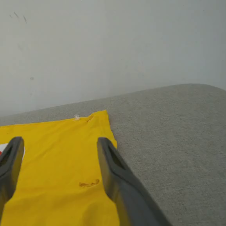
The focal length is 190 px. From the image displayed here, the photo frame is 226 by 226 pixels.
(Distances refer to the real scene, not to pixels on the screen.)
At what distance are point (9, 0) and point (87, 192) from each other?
465 millimetres

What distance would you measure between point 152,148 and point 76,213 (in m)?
0.140

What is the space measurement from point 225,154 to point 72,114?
0.822ft

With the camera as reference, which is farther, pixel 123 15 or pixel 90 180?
pixel 123 15

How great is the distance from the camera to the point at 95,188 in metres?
0.220

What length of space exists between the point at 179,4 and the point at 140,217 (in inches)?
22.36

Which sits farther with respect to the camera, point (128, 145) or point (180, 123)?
point (180, 123)

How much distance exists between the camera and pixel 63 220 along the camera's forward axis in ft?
0.626

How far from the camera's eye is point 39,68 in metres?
0.523

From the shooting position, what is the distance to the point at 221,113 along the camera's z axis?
0.372 m

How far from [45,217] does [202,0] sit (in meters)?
0.589

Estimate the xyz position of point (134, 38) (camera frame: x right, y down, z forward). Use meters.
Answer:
(0.054, -0.198, 0.546)

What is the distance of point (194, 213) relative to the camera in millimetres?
211

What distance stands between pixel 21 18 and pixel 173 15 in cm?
38.1

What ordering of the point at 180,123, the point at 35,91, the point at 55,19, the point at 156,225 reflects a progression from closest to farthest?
the point at 156,225 → the point at 180,123 → the point at 55,19 → the point at 35,91

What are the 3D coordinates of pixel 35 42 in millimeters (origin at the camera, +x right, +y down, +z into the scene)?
(-202, -189, 484)

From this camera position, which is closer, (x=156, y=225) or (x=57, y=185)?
(x=156, y=225)

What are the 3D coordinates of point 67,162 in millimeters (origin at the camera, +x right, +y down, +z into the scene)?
(-62, 69, 259)

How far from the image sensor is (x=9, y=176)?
2.87 inches

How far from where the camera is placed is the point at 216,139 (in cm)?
30.8

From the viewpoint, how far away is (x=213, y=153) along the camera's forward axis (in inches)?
11.10

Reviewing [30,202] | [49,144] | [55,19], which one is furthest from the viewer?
[55,19]

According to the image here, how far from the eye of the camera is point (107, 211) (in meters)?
0.199
